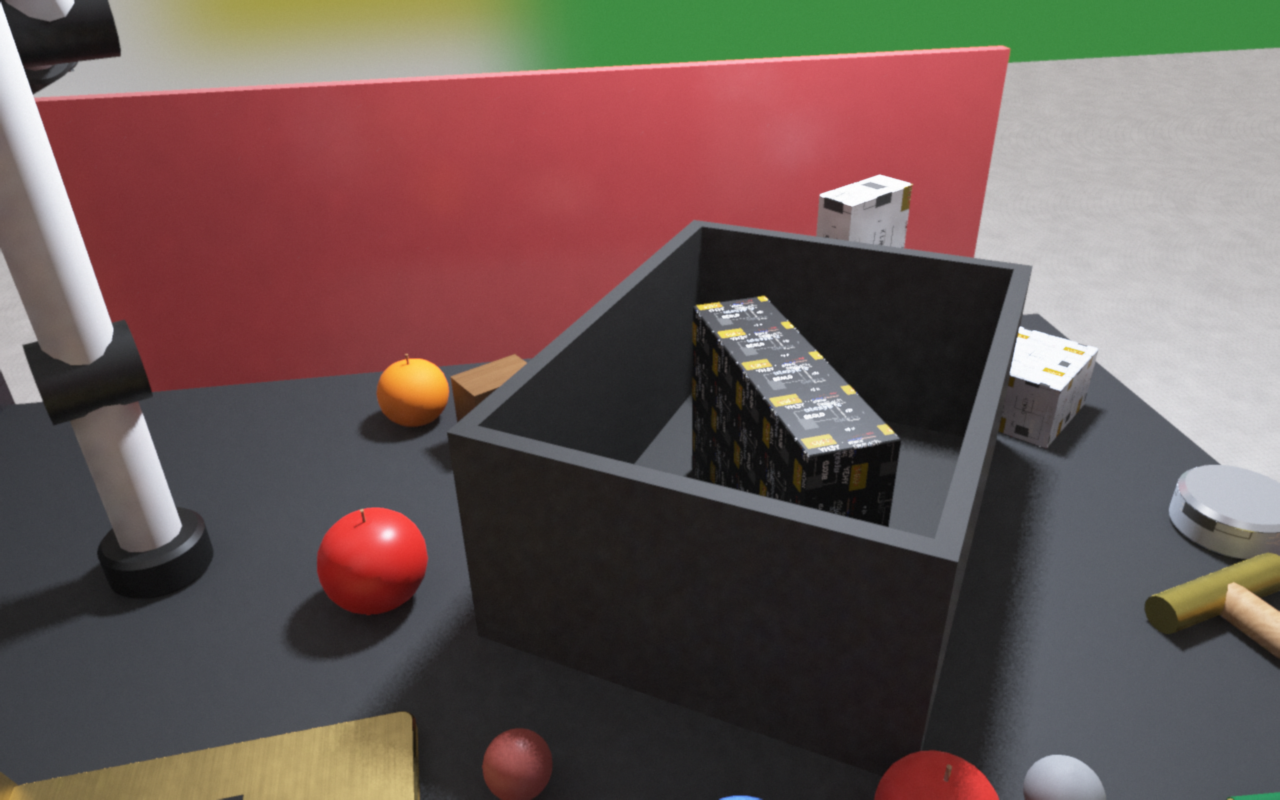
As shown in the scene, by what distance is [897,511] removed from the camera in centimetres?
75.3

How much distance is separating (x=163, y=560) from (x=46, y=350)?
17.3cm

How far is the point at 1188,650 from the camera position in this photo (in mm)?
622

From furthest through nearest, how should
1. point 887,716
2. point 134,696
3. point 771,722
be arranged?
1. point 134,696
2. point 771,722
3. point 887,716

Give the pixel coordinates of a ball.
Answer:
(517, 765)

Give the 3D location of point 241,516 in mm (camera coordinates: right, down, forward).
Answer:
(-333, 97, 772)

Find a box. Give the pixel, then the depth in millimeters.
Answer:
(784,417), 585 millimeters

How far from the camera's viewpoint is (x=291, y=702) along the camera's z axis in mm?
601

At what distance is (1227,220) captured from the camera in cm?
300.1

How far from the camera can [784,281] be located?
33.34 inches

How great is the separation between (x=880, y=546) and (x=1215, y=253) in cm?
285.2

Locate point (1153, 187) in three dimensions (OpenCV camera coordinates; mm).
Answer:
(1833, -759, 3299)

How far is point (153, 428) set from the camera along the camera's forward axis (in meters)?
0.895

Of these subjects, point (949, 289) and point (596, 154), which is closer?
point (949, 289)

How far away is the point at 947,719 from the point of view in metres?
0.577

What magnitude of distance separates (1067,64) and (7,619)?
18.515 ft

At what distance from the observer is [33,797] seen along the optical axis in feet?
1.739

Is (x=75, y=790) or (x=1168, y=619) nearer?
(x=75, y=790)

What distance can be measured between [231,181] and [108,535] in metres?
0.493
